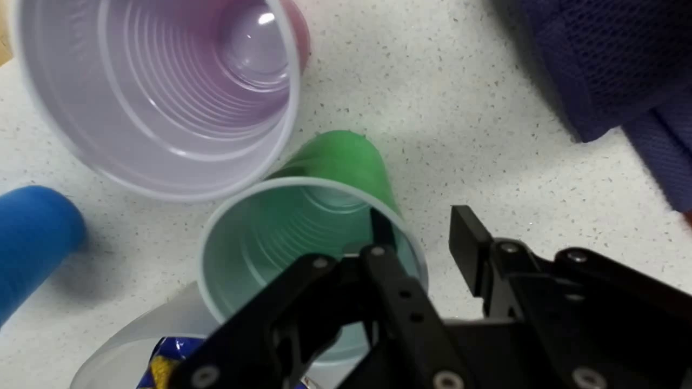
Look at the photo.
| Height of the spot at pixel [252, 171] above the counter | 11.9 centimetres |
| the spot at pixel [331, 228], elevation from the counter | 2.3 centimetres |
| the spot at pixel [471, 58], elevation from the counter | 0.0 centimetres |
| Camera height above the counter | 24.8 centimetres |
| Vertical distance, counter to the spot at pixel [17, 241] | 6.0 centimetres |
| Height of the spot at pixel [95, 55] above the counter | 10.1 centimetres |
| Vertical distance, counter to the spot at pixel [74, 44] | 10.8 centimetres |
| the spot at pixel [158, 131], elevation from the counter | 9.3 centimetres |
